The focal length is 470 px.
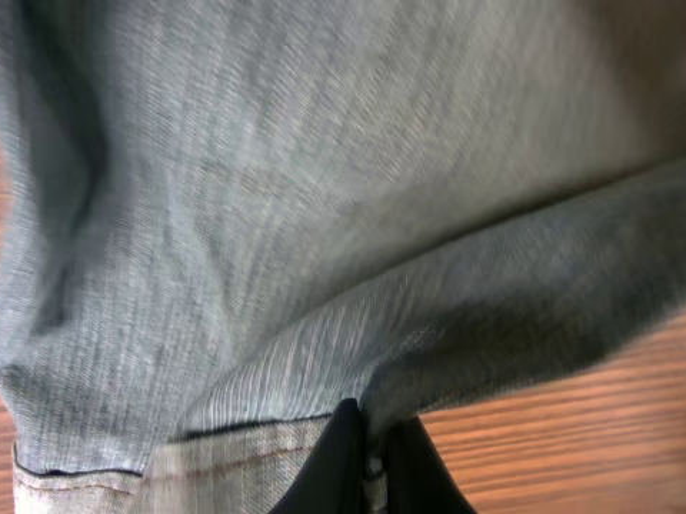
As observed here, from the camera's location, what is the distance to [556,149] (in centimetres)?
10.9

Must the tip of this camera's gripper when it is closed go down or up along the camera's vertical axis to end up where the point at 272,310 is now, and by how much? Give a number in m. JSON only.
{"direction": "up", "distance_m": 0.020}

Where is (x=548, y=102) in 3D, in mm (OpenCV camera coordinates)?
(47, -36, 103)

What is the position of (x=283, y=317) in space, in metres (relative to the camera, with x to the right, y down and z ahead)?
(-0.016, 0.017, 0.129)

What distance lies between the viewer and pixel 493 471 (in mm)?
193

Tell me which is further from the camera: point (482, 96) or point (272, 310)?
point (272, 310)

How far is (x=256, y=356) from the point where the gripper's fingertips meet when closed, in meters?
0.05

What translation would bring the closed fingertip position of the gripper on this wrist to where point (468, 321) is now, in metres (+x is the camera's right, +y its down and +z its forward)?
(0.029, -0.015, 0.036)

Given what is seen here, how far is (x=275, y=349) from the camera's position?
134 millimetres

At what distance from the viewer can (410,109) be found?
10.1 cm

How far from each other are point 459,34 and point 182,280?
88mm

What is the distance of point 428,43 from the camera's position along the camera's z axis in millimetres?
94

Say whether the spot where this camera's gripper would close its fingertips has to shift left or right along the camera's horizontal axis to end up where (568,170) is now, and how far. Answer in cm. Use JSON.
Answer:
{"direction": "right", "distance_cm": 5.0}

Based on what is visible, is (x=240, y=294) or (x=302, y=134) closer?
(x=302, y=134)

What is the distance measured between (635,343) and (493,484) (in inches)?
3.73

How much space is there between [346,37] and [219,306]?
0.07 meters

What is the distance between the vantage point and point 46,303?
12.2 centimetres

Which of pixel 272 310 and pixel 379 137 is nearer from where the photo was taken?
pixel 379 137

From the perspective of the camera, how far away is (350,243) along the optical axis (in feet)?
0.39

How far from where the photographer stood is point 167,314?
12.7 cm

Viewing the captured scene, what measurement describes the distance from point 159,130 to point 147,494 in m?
0.13

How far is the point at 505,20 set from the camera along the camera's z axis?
0.09m

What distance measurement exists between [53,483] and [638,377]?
8.17 inches

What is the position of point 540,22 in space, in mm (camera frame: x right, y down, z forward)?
(42, -49, 94)

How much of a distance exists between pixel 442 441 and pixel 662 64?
0.473 feet
